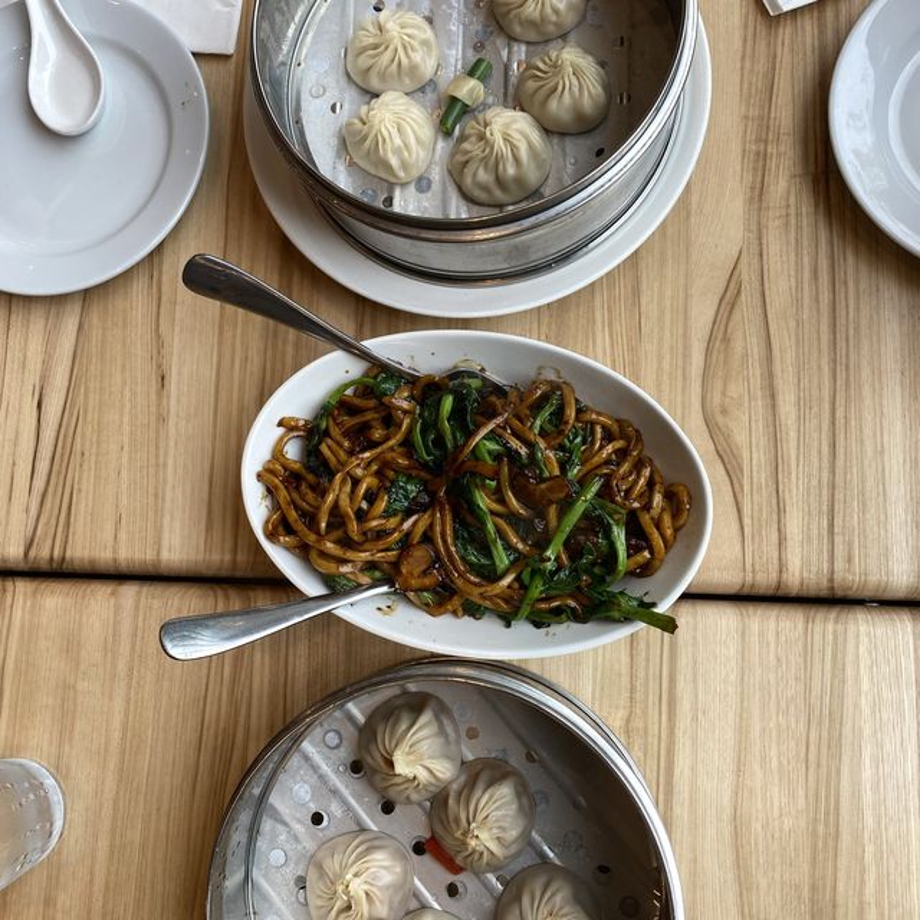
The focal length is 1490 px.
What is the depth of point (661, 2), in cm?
79.3
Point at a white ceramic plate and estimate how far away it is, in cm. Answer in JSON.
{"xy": [522, 373], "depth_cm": 74.6}
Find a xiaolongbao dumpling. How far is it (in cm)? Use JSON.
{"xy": [483, 815], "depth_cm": 71.8}
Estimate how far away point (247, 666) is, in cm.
77.7
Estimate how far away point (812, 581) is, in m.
0.762
